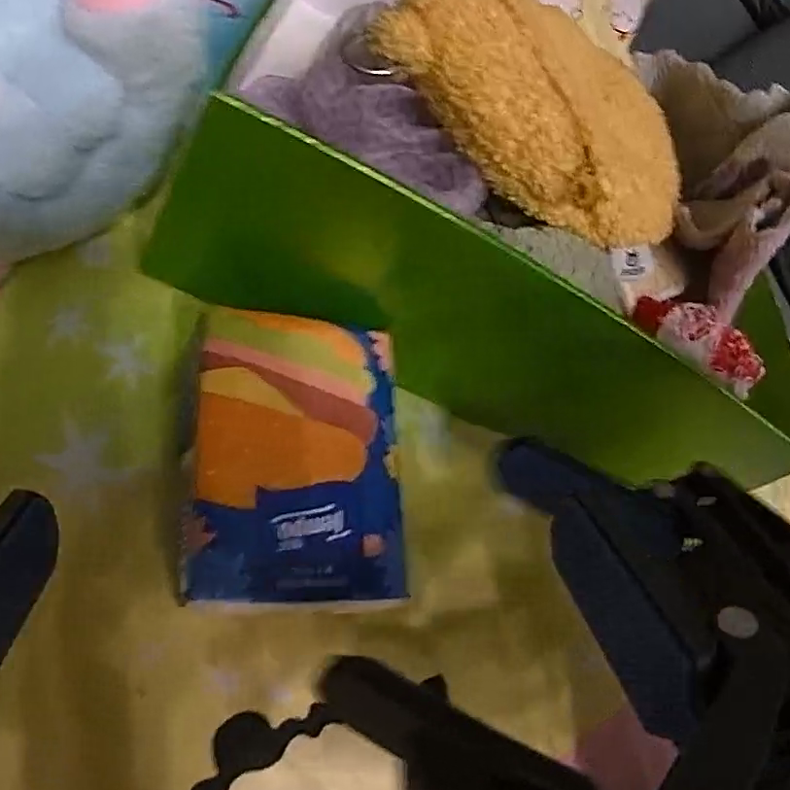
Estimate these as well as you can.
If a person described the tissue pack as being to the left of the yellow plush at pixel (x=535, y=100) here, did they make an error?
Answer:
No.
If you were moving the yellow plush at pixel (x=535, y=100) instead, would you move it right or left, as the camera sees it, to put it dead centre?
Answer:
Left.
Suppose the lens faces south horizontally: is the beige knitted cloth at pixel (x=749, y=149) more to the east or west of the image centre?
Answer:
West.
